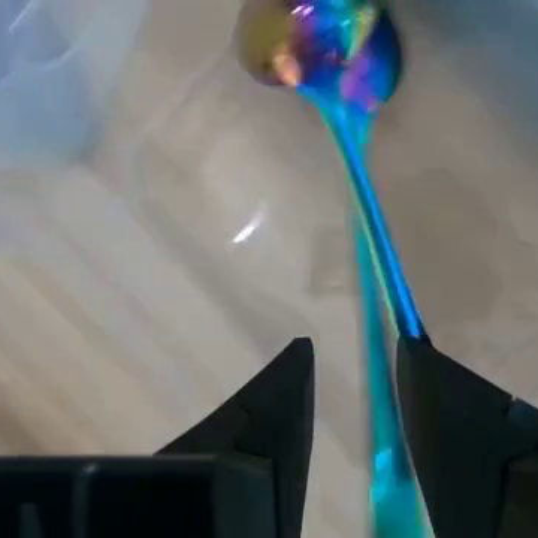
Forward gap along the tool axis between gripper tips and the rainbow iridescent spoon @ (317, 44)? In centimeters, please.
The rainbow iridescent spoon @ (317, 44) is 6.1 centimeters ahead.

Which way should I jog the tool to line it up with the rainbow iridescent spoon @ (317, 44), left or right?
Should be left.

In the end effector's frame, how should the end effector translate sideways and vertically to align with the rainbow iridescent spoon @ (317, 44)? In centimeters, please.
The alignment correction needed for the rainbow iridescent spoon @ (317, 44) in the gripper frame is 1.0 centimeters to the left and 6.9 centimeters up.

